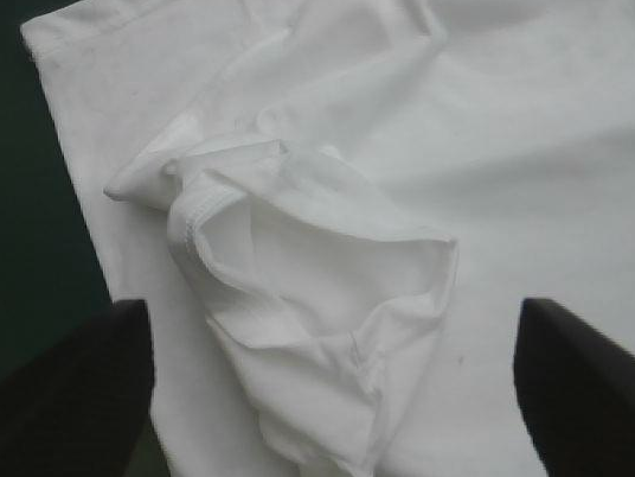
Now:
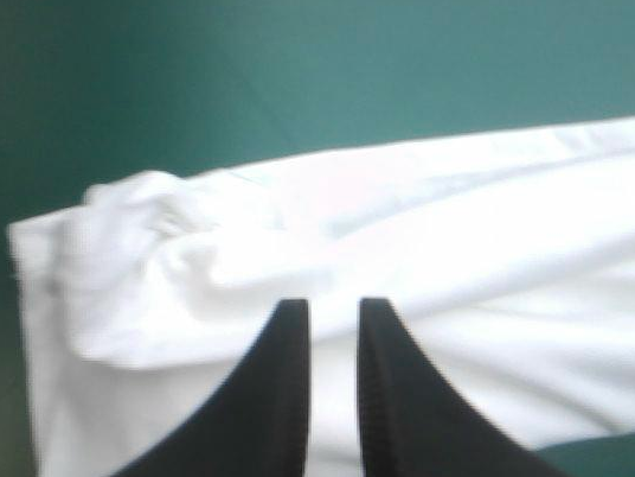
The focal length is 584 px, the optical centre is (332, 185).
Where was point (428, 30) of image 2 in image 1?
out of view
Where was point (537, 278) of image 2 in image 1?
[416, 65]
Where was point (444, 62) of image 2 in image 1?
out of view
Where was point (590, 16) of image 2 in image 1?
out of view
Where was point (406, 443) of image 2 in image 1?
on the gripper
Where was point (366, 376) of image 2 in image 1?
on the gripper
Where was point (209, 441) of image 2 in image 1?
on the gripper
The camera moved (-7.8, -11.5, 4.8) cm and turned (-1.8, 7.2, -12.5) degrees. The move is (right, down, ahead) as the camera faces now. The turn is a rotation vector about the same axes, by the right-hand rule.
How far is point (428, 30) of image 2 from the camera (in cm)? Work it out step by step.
Same point in image 1: out of view, so can't triangulate
Depth by eye: about 29.8 cm
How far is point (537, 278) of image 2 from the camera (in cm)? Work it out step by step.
Same point in image 1: (416, 65)
Lens distortion: small
With the camera's turn undone = (416, 65) rotated by (1.8, -7.2, 12.5) degrees = (369, 61)
Shift in y = 61 - 278 = -217 px
Pixels from centre = 61 - 185 = -124 px
Depth = (focal length * move down - pixels from centre * move ahead) / shift = (584 * (-11.5) - (-124) * 4.8) / (-217) = (-6716 - (-595.2)) / (-217) = -6120.8 / (-217) = 28.2 cm
